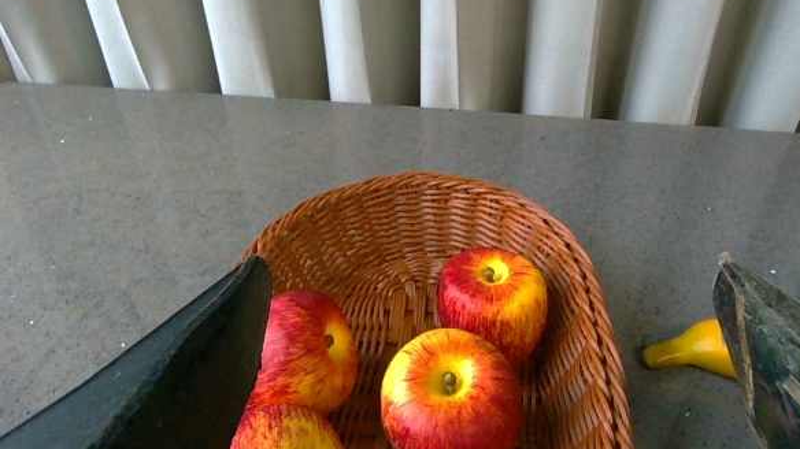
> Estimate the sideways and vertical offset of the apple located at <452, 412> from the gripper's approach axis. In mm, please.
It's 1mm to the left and 164mm down.
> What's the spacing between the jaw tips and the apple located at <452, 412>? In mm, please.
186mm, roughly.
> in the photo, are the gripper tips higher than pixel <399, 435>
Yes.
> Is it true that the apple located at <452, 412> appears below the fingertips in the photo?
Yes.
